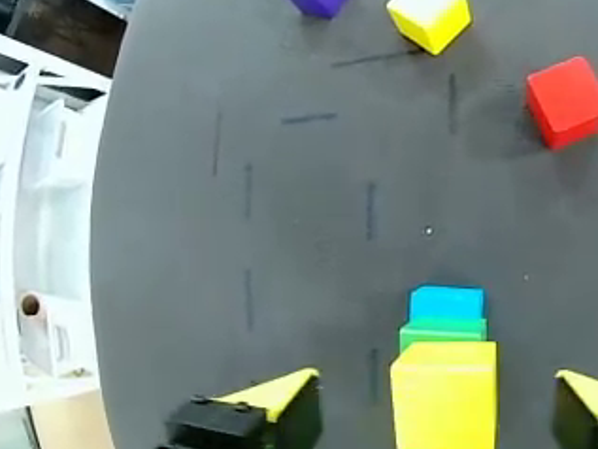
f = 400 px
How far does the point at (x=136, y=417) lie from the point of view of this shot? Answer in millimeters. 318mm, roughly.
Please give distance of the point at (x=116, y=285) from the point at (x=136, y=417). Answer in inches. Around 4.7in, point to point.
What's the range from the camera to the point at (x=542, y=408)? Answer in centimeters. The depth is 15.4cm.
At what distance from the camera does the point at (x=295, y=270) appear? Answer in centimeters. Roughly 23.2cm from the viewpoint.
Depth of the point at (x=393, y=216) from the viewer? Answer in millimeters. It's 203mm away.
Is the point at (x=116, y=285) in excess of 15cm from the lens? yes
